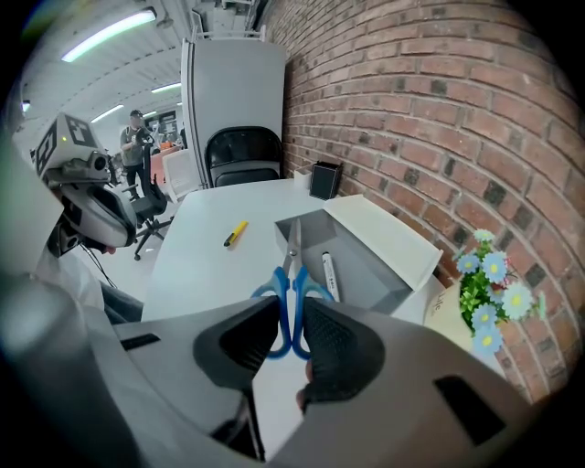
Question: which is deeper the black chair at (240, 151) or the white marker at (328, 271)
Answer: the black chair

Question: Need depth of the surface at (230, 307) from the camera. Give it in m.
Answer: approx. 0.078 m

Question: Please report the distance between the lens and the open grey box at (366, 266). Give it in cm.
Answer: approx. 25.2 cm

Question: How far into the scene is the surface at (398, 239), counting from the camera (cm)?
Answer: approx. 22.3 cm

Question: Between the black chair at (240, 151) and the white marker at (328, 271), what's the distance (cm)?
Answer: approx. 76.4 cm

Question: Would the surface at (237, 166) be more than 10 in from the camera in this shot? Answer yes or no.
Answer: yes

